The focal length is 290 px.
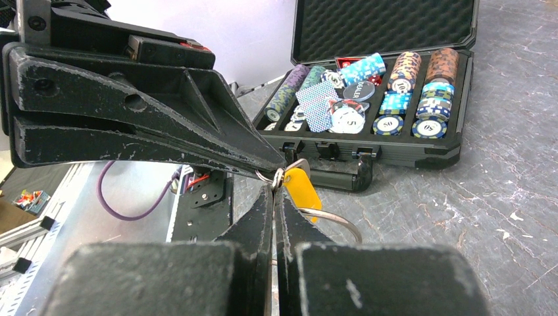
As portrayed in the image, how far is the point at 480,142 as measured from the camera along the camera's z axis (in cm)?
37.7

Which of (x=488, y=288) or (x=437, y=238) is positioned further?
(x=437, y=238)

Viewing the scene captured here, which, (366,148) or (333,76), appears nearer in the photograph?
(366,148)

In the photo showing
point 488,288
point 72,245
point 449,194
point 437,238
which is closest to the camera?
point 488,288

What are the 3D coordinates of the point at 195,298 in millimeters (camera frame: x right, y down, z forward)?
(-9, 15, 30)

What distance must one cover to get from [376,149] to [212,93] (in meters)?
0.26

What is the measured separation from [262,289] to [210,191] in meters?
0.48

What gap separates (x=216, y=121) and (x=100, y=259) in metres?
0.13

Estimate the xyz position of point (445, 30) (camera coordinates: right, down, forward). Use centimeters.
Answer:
(27.3, -20.8, 45.7)

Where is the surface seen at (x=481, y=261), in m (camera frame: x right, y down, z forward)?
(0.211, 0.105, 0.291)

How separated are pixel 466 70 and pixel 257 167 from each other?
39.7cm

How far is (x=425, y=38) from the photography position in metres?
0.47

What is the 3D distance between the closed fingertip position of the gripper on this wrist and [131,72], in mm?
95

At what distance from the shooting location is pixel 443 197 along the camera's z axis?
1.147 ft

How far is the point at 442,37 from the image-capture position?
456mm

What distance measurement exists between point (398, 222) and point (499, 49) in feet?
1.19

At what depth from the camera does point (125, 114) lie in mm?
130

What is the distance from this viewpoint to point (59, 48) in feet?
0.42

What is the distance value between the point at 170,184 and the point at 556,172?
1.993 ft

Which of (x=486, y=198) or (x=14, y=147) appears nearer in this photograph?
(x=14, y=147)

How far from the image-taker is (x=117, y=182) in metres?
0.70

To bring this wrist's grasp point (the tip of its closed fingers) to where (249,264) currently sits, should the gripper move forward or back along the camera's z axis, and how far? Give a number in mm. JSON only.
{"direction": "back", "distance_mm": 107}

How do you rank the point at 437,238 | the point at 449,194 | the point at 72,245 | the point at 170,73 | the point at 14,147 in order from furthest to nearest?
1. the point at 72,245
2. the point at 449,194
3. the point at 437,238
4. the point at 170,73
5. the point at 14,147

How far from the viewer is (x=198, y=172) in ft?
1.83

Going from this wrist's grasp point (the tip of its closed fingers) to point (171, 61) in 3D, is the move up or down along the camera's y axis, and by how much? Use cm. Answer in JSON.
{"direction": "up", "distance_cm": 7.2}

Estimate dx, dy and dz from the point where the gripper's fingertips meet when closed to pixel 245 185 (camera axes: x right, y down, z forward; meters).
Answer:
(-0.057, 0.032, 0.361)

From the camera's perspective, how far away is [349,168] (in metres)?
0.43
